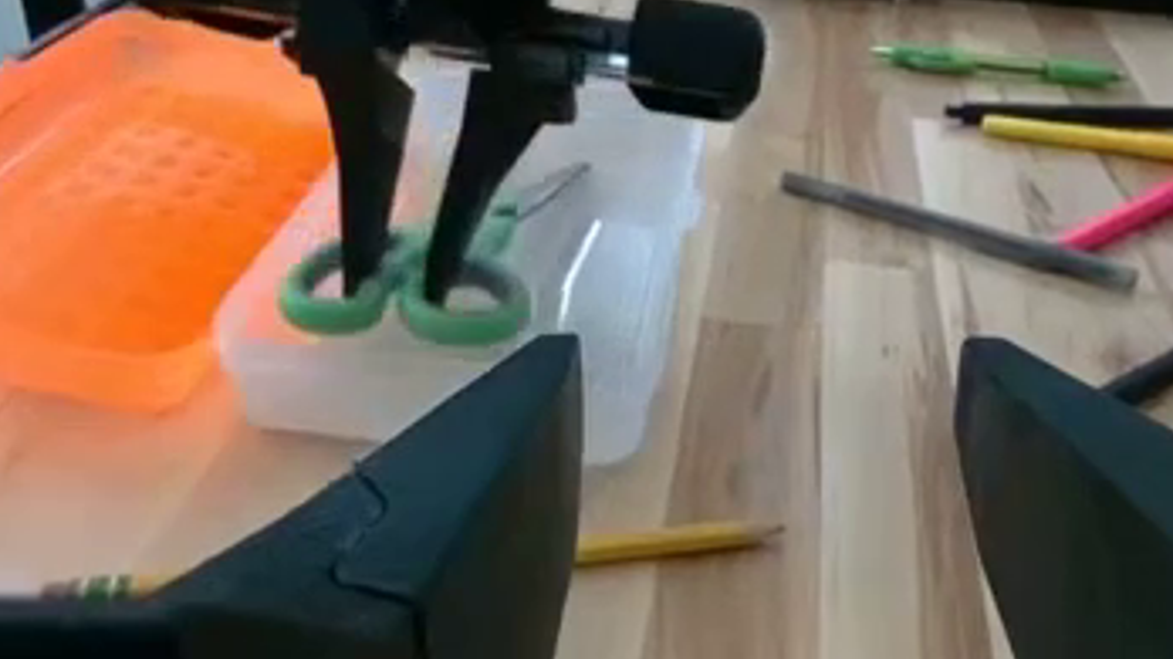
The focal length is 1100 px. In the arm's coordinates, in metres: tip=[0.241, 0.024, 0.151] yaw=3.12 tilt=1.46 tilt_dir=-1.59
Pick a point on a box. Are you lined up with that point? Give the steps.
Box: at (600, 275)
Going straight down, the gripper lands: below the picture
Gap right in the picture: about -0.039 m
Gap up in the picture: about 0.262 m
Picture right, in the arm's axes = (cos(yaw), sin(yaw)) = (cos(3.12), sin(3.12)) = (-1.000, 0.022)
Picture up, in the arm's axes = (-sin(yaw), cos(yaw)) = (-0.022, -1.000)
Move = gap right * picture right + gap up * picture up = -0.039 * (-1.000, 0.022) + 0.262 * (-0.022, -1.000) = (0.033, -0.263) m
Target = tip + move = (0.241, 0.024) + (0.033, -0.263) = (0.274, -0.239) m
Length of the move = sqrt(0.033^2 + (-0.263)^2) = 0.265 m
Lined up (within 0.02 m)? 0.265 >= 0.02, so no
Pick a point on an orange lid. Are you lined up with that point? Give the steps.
Orange lid: at (55, 231)
Going straight down, the gripper lands: below the picture
Gap right in the picture: about -0.236 m
Gap up in the picture: about 0.258 m
Picture right, in the arm's axes = (cos(yaw), sin(yaw)) = (cos(3.12), sin(3.12)) = (-1.000, 0.022)
Picture up, in the arm's axes = (-sin(yaw), cos(yaw)) = (-0.022, -1.000)
Move = gap right * picture right + gap up * picture up = -0.236 * (-1.000, 0.022) + 0.258 * (-0.022, -1.000) = (0.230, -0.263) m
Target = tip + move = (0.241, 0.024) + (0.230, -0.263) = (0.471, -0.239) m
Length of the move = sqrt(0.230^2 + (-0.263)^2) = 0.349 m
Lined up (within 0.02 m)? 0.349 >= 0.02, so no
